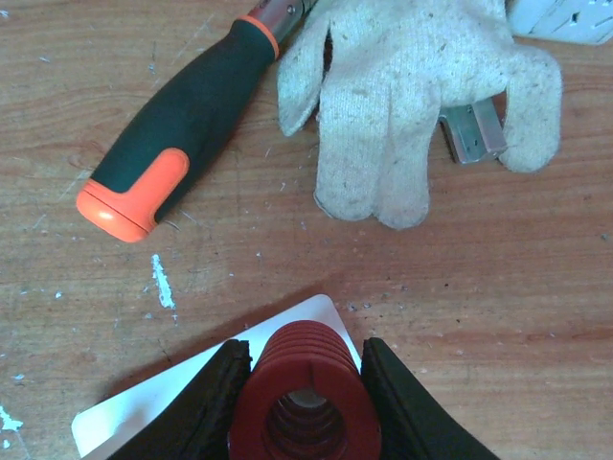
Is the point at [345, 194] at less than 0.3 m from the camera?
Yes

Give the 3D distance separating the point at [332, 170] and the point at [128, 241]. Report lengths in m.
0.094 m

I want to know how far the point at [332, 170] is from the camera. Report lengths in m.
0.170 m

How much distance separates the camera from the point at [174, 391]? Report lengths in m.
0.155 m

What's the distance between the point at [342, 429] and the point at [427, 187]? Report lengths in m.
0.126 m

